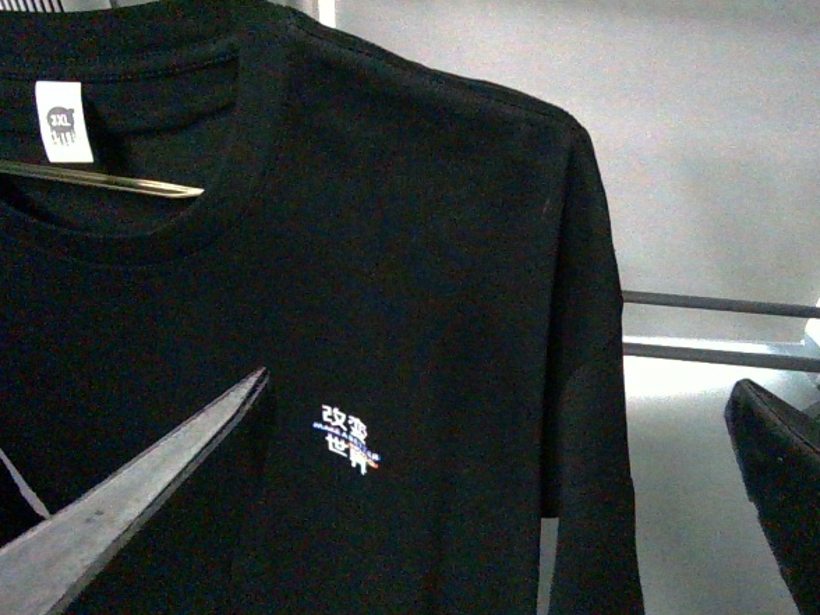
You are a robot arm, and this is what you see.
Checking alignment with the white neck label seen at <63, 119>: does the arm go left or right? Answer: Left.
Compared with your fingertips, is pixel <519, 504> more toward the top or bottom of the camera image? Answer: Bottom.
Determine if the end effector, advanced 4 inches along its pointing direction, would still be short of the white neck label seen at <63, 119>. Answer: Yes.
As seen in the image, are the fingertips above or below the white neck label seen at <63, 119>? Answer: Below.
